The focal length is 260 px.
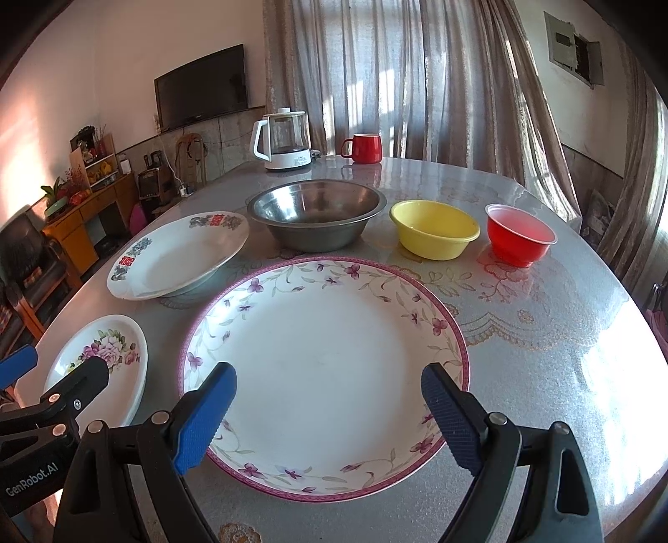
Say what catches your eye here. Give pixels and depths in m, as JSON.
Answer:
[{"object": "purple-rimmed plate", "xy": [324, 372], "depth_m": 0.183}]

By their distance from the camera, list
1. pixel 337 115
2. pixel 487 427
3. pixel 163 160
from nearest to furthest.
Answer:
pixel 487 427 → pixel 337 115 → pixel 163 160

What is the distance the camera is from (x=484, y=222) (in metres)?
0.395

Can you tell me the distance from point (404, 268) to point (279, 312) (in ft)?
0.489

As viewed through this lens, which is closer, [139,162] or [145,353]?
[145,353]

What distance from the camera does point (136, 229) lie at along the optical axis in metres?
2.115

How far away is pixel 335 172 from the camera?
2.030 ft

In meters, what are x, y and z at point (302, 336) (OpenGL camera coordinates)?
(-0.020, -0.037, -0.210)

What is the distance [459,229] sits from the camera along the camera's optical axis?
312mm

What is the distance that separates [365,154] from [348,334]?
25.10 inches

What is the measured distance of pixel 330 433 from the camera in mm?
144

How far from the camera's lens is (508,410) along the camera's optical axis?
0.462 feet

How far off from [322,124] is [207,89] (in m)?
1.083

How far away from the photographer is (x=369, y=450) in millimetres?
131

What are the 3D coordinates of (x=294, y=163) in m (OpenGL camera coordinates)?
(-0.087, 0.351, -0.637)

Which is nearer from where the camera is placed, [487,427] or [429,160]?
[487,427]

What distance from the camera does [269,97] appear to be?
1.456m

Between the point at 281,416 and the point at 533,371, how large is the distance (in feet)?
0.701
